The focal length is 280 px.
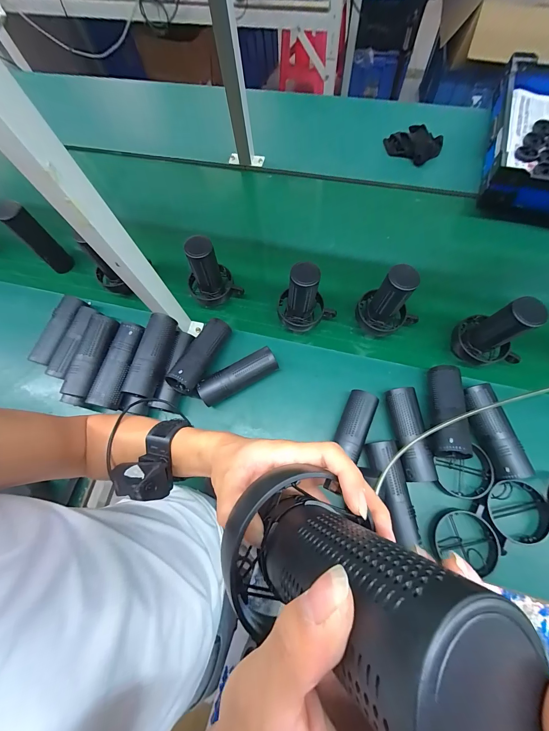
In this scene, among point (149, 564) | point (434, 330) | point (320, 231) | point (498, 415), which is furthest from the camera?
point (320, 231)

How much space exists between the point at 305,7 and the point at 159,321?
1481 mm

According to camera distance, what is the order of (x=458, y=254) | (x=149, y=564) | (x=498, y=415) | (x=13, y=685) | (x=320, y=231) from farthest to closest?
(x=320, y=231), (x=458, y=254), (x=498, y=415), (x=149, y=564), (x=13, y=685)

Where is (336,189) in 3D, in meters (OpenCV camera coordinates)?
(0.180, -0.513, 0.829)

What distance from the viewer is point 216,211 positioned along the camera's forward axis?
0.966m

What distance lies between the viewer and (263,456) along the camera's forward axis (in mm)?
214

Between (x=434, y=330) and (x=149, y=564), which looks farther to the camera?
(x=434, y=330)

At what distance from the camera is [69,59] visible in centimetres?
150.7

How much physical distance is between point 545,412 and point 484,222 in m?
0.509

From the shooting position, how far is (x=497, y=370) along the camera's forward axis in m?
0.600

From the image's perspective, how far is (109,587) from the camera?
0.817 feet

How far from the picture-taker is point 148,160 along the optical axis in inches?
34.19

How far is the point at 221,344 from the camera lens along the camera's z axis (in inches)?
23.63

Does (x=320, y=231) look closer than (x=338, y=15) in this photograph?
Yes

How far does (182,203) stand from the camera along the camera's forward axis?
957mm

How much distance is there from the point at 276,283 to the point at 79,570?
58.7 centimetres

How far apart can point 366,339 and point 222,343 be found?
321 millimetres

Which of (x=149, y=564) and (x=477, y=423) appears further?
(x=477, y=423)

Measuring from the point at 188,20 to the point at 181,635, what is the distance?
1975 millimetres

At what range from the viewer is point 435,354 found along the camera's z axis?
62.0 cm

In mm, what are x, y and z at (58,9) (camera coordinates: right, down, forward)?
(-1050, -1733, 1384)

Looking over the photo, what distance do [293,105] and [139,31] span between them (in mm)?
1723

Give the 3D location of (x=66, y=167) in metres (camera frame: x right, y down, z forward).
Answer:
(-0.223, -0.212, 0.304)
